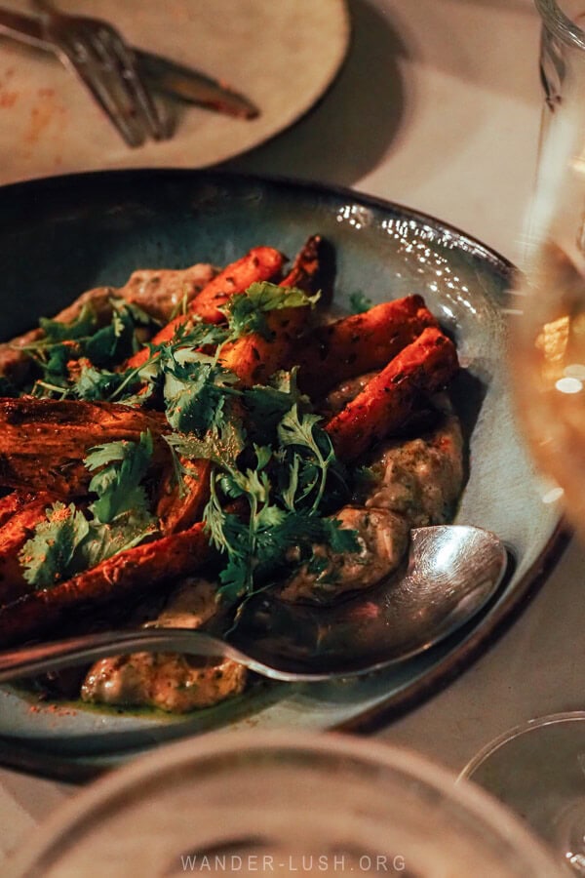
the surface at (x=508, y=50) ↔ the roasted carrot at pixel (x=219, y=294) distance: 187 millimetres.
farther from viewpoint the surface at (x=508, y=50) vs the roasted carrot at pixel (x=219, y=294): The surface at (x=508, y=50).
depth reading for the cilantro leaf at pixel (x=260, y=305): 347 millimetres.
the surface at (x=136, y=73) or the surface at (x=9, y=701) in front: The surface at (x=9, y=701).
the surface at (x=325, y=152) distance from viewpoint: 453 millimetres.
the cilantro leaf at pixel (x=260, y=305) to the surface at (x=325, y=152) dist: 125 millimetres.
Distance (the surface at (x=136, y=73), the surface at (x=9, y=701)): 247 millimetres.
